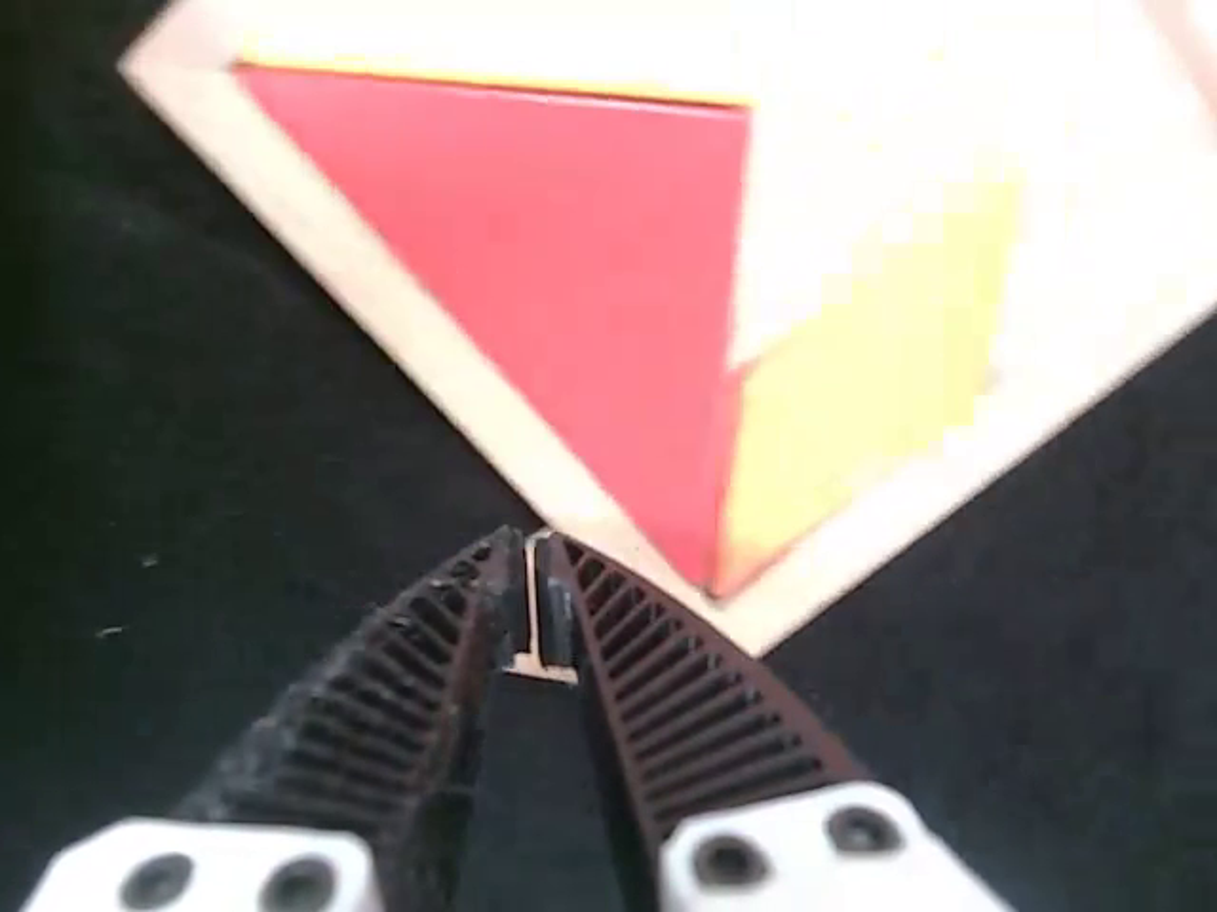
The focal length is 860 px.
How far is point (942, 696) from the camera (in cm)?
14.4
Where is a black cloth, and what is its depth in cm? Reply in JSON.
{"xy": [231, 479], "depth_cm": 13.4}
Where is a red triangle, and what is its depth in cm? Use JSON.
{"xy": [563, 219], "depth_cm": 12.0}
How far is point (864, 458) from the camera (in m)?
0.13
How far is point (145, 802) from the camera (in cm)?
15.0
